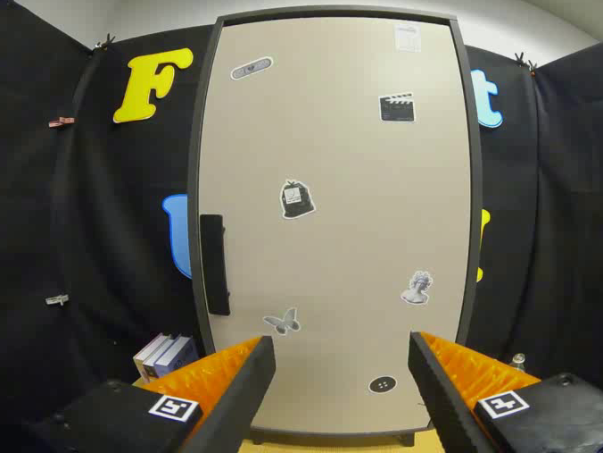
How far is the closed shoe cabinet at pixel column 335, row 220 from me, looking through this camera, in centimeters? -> 35.6 cm
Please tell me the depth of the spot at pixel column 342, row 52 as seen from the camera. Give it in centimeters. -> 33.1 cm
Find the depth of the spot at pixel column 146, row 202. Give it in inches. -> 33.1 in
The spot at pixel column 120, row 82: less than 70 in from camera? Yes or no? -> yes
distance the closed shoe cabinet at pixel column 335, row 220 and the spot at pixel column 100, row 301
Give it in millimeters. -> 956 mm
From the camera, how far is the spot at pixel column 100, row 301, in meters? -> 0.827 m
